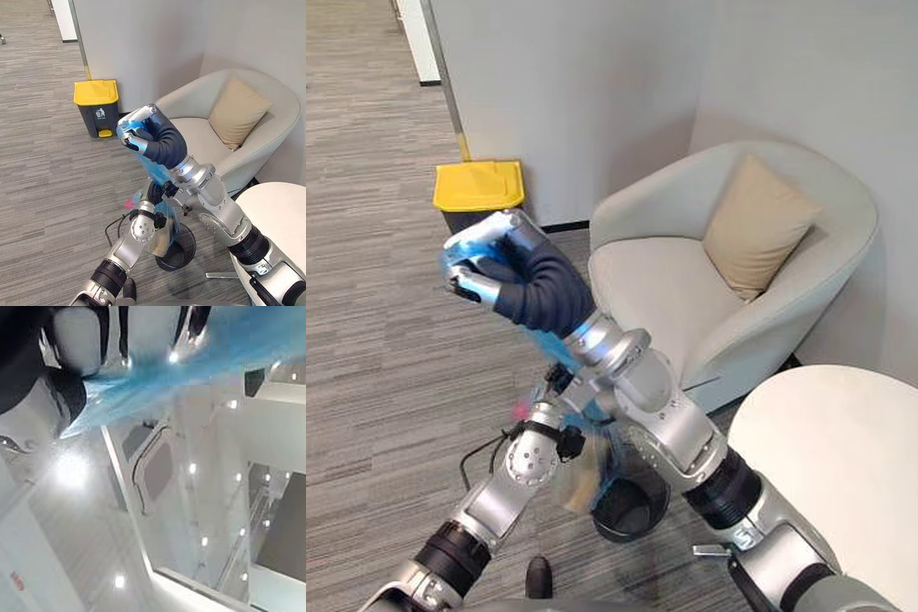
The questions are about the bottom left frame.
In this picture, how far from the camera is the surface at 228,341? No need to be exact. About 11 centimetres from the camera.
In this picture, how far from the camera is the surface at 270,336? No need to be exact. About 11 centimetres from the camera.
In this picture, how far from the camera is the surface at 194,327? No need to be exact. About 12 centimetres from the camera.
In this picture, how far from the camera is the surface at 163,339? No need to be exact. About 11 centimetres from the camera.
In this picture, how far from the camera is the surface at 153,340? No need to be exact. About 11 centimetres from the camera.
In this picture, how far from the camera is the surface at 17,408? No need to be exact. About 9 centimetres from the camera.
